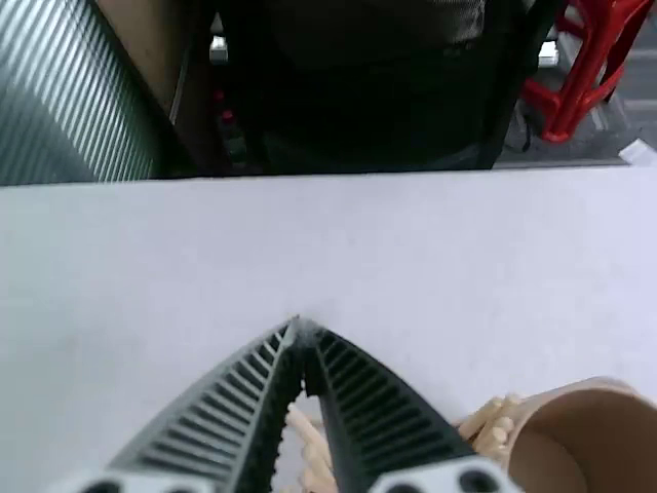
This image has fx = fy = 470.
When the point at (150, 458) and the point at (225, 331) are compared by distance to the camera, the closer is the point at (150, 458).
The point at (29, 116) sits 789 mm from the camera.
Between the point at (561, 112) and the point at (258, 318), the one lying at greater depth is the point at (561, 112).
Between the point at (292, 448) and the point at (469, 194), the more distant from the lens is the point at (469, 194).
